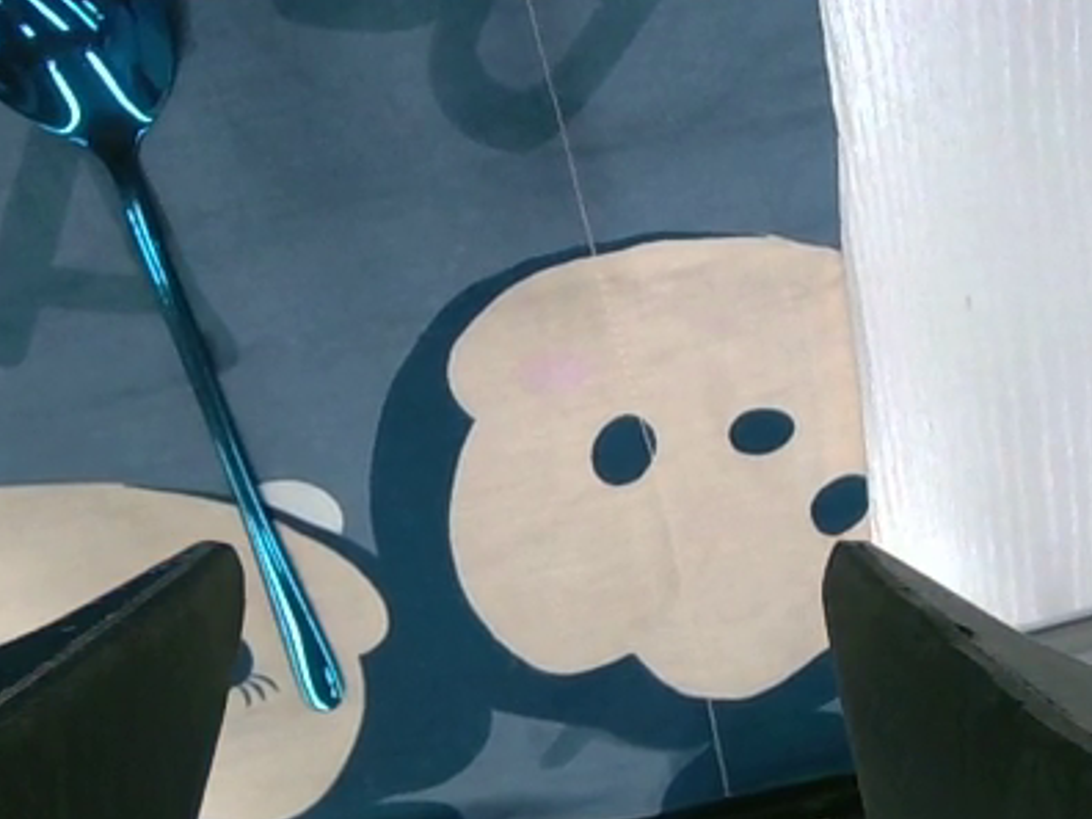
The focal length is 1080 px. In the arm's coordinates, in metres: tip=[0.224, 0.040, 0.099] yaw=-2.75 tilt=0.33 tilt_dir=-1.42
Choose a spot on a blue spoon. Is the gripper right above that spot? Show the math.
Blue spoon: at (86, 70)
Going straight down, the gripper lands at: (500, 288)
Offset right in the picture: about -0.067 m
Offset up in the picture: about 0.050 m
Picture right, in the arm's axes = (cos(yaw), sin(yaw)) = (cos(-2.75), sin(-2.75)) = (-0.924, -0.382)
Picture up, in the arm's axes = (-sin(yaw), cos(yaw)) = (0.382, -0.924)
Move = offset right * picture right + offset up * picture up = -0.067 * (-0.924, -0.382) + 0.050 * (0.382, -0.924) = (0.081, -0.021) m
New position = tip + move = (0.224, 0.040) + (0.081, -0.021) = (0.305, 0.019) m
Length of the move = sqrt(0.081^2 + (-0.021)^2) = 0.084 m
Lined up (within 0.02 m)? 0.084 >= 0.02, so no
